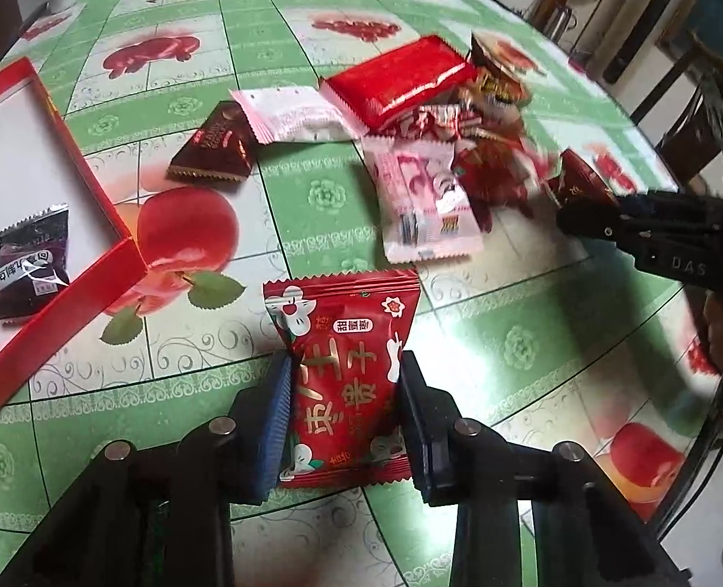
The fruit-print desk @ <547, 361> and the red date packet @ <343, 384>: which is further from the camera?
the fruit-print desk
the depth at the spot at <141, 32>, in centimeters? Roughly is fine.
22 cm
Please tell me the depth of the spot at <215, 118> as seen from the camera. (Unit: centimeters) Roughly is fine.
17 cm
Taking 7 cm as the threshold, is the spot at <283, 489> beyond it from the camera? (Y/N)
Y
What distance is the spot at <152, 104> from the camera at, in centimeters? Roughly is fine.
18 cm
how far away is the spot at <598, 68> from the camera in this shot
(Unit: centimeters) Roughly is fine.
185 cm
